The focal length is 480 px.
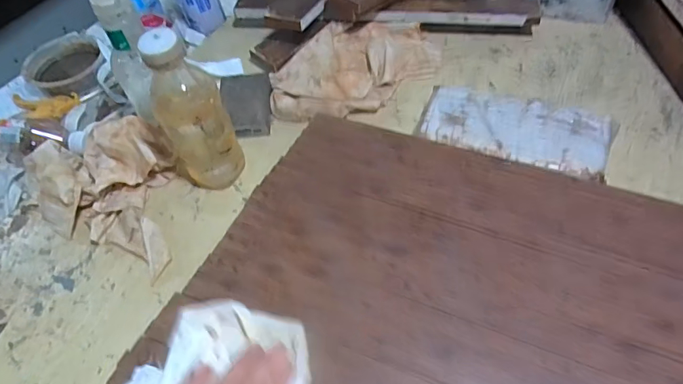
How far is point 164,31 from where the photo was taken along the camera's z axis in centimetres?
45.3

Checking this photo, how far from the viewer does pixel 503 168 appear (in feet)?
1.698

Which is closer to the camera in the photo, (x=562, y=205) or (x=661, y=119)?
(x=562, y=205)

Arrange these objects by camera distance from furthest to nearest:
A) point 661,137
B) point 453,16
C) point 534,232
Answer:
point 453,16, point 661,137, point 534,232

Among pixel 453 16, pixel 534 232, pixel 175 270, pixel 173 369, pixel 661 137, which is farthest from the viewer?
pixel 453 16

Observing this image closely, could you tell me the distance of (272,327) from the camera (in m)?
0.422

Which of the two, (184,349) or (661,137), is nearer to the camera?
(184,349)

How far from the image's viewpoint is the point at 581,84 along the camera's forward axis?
0.682m

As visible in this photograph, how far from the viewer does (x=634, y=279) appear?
42.7 cm

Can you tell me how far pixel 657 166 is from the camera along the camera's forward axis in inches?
23.07

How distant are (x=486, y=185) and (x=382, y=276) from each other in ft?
0.503

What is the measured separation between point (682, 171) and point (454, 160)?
0.288 metres

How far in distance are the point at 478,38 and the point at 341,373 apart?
569mm

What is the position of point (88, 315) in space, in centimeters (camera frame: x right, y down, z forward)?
(-27.3, 13.3, 52.0)

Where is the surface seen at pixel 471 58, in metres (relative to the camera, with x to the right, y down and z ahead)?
(0.197, -0.202, 0.731)

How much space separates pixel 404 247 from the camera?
46.7cm

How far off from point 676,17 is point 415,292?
50.4 cm

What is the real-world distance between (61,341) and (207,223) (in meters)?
0.193

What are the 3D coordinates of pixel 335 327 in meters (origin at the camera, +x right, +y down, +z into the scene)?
(-0.005, 0.120, 0.426)

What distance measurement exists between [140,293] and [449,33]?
583mm

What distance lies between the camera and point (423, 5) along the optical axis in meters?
0.746

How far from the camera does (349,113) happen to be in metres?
0.662

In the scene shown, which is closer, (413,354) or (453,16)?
(413,354)
